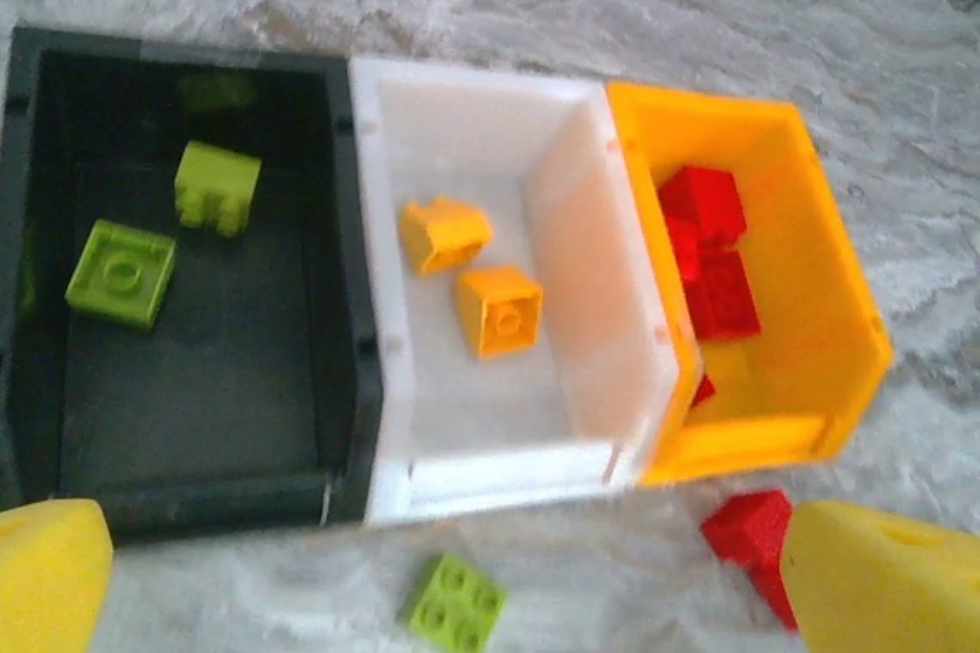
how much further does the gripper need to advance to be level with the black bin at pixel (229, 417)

6.3 in or so.

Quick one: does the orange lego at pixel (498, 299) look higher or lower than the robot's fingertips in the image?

The orange lego at pixel (498, 299) is higher in the image.

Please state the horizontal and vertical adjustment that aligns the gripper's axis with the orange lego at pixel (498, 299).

To center the orange lego at pixel (498, 299) on the tool axis, the gripper moves 1.0 in to the right and 2.7 in down.

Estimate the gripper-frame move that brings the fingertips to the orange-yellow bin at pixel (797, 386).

In gripper coordinates, the offset from the fingertips to the orange-yellow bin at pixel (797, 386) is 7.2 in to the right, 4.9 in down and 8.8 in forward.

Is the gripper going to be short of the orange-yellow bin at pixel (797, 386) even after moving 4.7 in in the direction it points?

yep

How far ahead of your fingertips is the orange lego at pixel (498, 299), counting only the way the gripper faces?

Approx. 8.2 in.

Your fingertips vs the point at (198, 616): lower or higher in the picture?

In the picture, the fingertips appear higher than the point at (198, 616).

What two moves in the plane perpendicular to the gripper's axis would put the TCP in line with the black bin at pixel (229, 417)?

To center the black bin at pixel (229, 417) on the tool axis, the gripper moves 3.5 in to the left and 3.9 in down.

